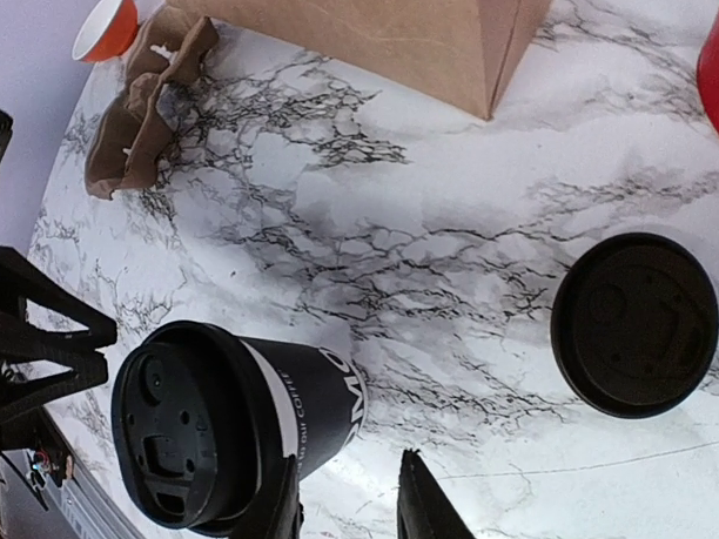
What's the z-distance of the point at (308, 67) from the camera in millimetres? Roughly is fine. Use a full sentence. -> The point at (308, 67) is at a depth of 283 millimeters.
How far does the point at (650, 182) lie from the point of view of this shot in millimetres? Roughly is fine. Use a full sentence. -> The scene depth at the point at (650, 182) is 176 millimeters.
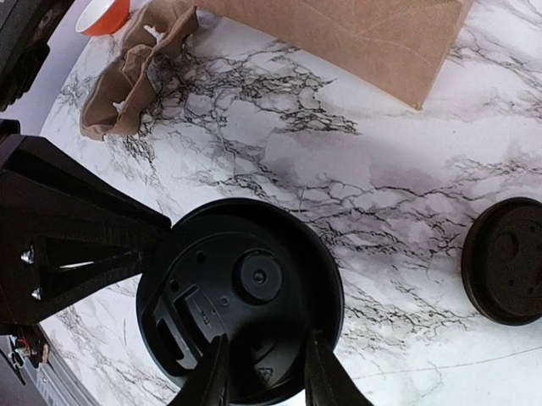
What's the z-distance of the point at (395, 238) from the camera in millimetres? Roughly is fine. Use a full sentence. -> The point at (395, 238) is at a depth of 193 millimeters.
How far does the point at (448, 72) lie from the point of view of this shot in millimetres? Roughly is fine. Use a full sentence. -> The scene depth at the point at (448, 72) is 200 millimeters.
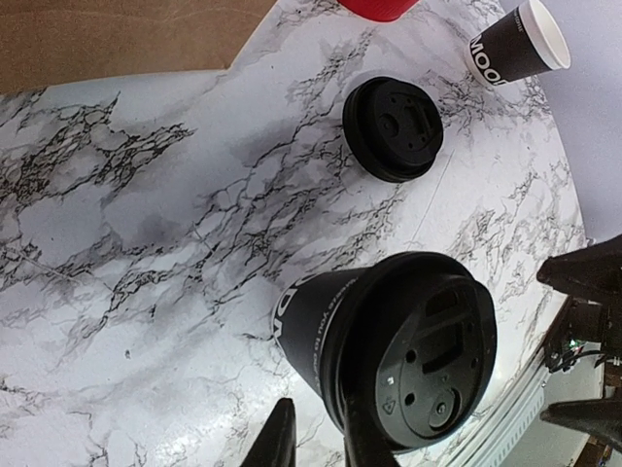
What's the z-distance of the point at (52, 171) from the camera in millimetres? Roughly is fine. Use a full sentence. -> The point at (52, 171) is at a depth of 151 millimeters.
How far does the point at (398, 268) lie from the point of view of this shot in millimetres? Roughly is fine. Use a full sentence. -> The scene depth at the point at (398, 268) is 119 millimeters.
